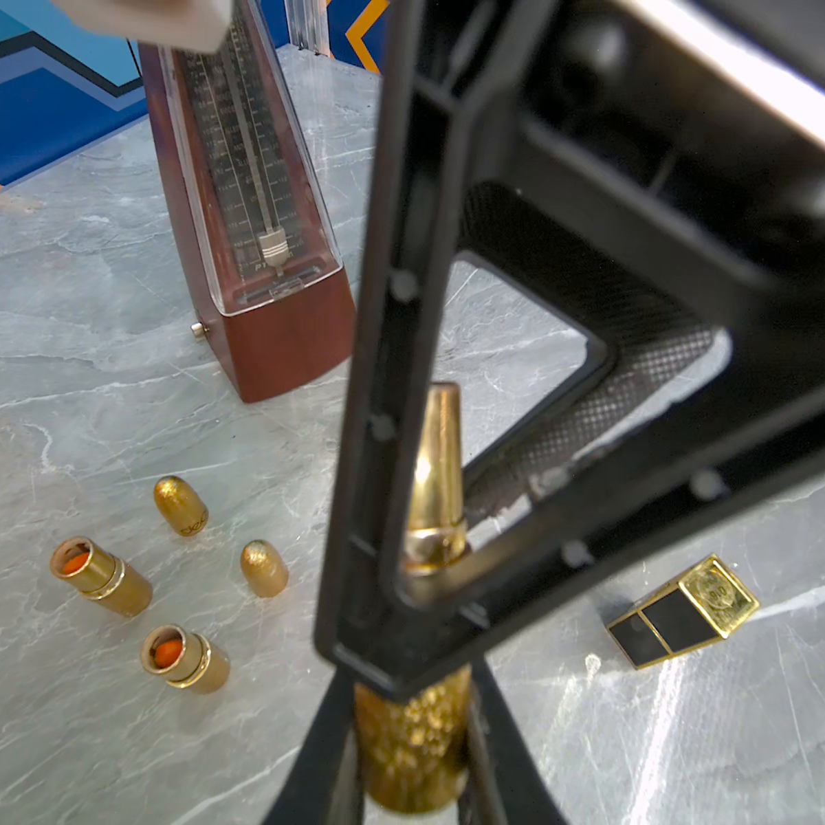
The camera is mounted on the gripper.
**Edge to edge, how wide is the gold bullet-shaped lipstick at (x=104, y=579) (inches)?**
0.8 in

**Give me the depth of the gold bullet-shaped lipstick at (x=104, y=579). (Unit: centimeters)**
20.2 cm

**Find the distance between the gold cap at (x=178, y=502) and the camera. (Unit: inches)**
9.3 in

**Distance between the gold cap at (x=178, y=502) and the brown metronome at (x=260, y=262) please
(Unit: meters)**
0.128 m

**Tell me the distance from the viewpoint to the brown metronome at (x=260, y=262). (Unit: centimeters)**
25.8 cm

